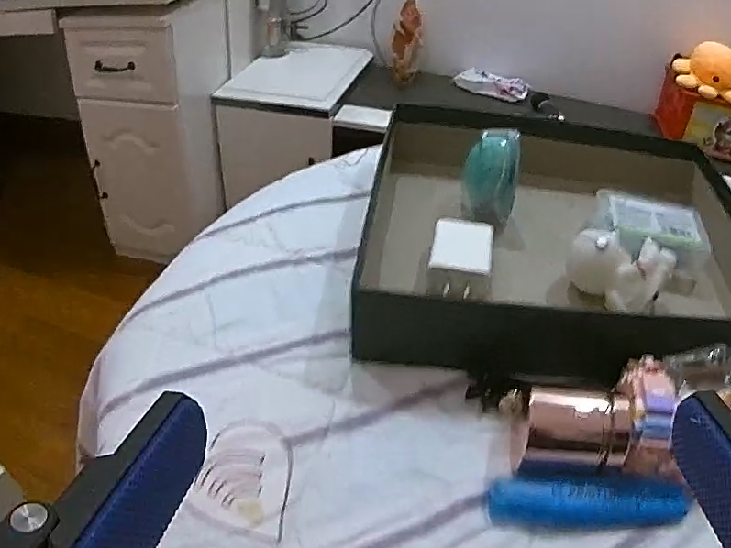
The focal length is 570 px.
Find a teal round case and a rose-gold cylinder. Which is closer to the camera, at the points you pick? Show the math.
Teal round case: at (492, 171), depth ≈ 40.2 cm
Rose-gold cylinder: at (572, 428), depth ≈ 24.7 cm
Depths: 24.7 < 40.2
Closer: rose-gold cylinder
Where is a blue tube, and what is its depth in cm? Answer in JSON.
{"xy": [586, 503], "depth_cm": 23.9}
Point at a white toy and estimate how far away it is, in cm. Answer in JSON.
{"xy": [609, 263], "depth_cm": 34.5}
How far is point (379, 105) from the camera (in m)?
1.322
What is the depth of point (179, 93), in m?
1.092
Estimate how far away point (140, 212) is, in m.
1.282
